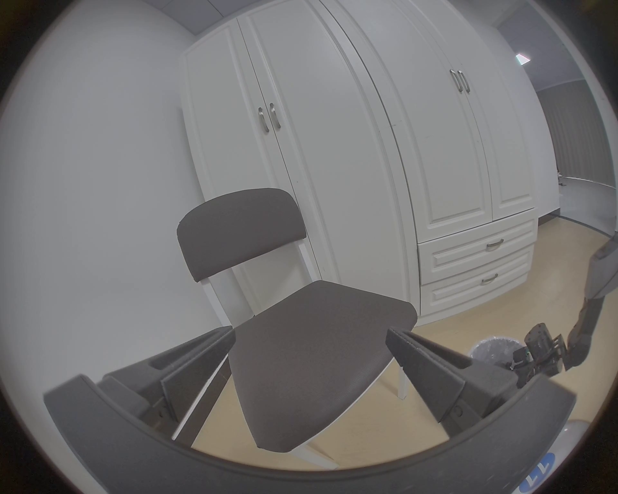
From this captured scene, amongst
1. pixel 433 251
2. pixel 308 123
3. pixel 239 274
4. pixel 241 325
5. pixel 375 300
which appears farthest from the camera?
pixel 239 274

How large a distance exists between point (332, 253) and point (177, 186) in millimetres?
880

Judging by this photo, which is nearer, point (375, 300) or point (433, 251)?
point (375, 300)

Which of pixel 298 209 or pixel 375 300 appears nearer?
pixel 375 300

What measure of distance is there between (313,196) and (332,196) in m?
0.07

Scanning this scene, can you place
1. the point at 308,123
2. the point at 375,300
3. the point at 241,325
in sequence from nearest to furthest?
the point at 375,300 < the point at 241,325 < the point at 308,123

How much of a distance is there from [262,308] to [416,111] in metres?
1.05

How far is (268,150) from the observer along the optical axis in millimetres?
554

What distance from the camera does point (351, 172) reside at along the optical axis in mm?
537

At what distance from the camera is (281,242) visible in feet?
1.75

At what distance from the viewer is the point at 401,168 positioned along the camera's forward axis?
1.644 ft

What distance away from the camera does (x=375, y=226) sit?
580 mm

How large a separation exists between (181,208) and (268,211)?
0.60 meters

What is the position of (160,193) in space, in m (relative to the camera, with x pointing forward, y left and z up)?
(0.622, 0.718, 0.265)

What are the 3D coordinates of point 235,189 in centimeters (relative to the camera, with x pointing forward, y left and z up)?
(62.0, 29.2, 23.2)

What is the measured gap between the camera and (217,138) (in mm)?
563

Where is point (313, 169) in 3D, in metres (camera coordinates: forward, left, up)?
(0.553, -0.020, 0.275)

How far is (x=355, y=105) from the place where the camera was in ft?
1.50

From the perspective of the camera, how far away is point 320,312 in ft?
1.33

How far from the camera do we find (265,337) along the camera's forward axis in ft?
1.20

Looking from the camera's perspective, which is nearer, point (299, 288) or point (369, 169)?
point (369, 169)

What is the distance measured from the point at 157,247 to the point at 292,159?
682 millimetres

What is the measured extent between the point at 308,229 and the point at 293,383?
492 millimetres
